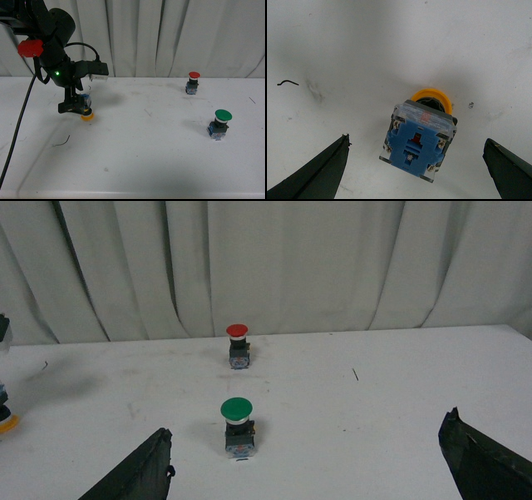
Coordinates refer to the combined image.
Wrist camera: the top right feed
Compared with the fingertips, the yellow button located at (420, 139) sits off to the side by 2 millimetres to the right.
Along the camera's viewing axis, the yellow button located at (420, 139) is 88 millimetres out.
